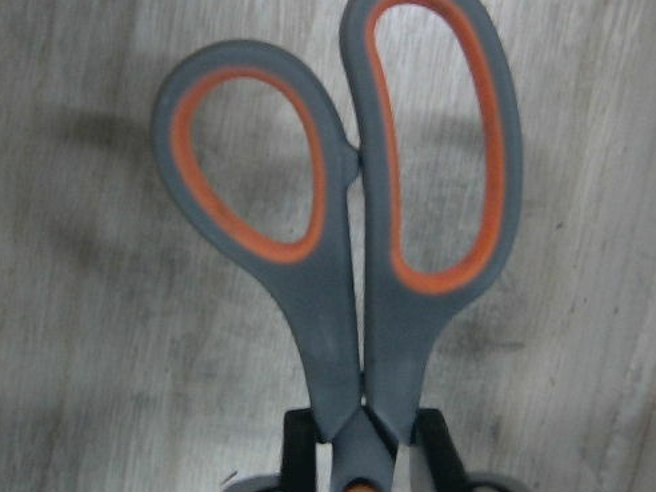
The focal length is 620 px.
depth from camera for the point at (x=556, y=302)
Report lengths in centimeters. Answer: 20.5 cm
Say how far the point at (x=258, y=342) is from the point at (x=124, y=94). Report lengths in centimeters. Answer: 8.6 cm
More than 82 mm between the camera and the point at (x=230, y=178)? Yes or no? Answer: yes
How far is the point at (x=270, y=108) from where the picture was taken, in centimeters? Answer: 18.4 cm
